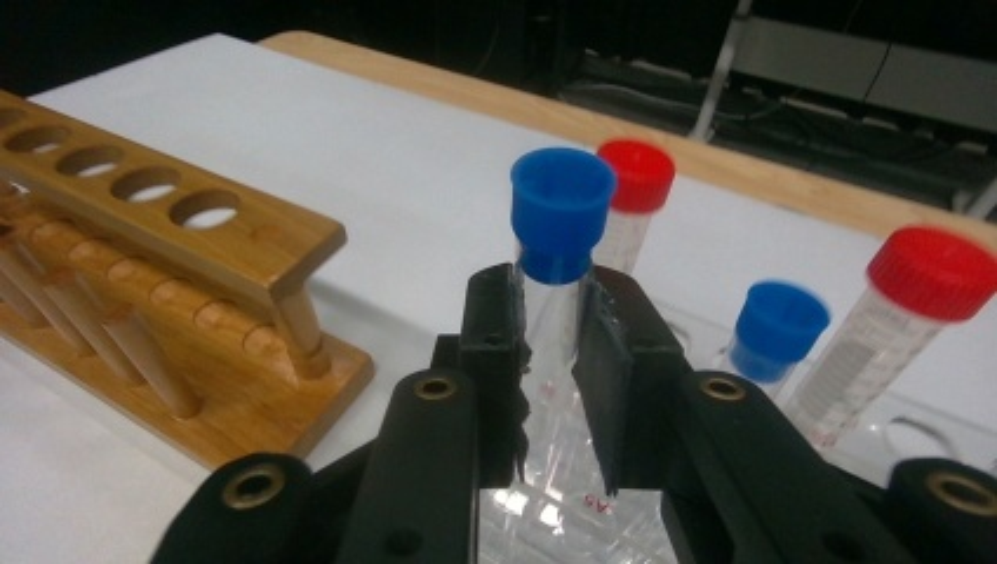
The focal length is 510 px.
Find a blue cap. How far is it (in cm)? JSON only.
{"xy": [563, 177], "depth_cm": 6.8}
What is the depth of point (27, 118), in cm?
21.0
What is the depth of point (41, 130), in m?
0.207
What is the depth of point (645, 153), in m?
0.131
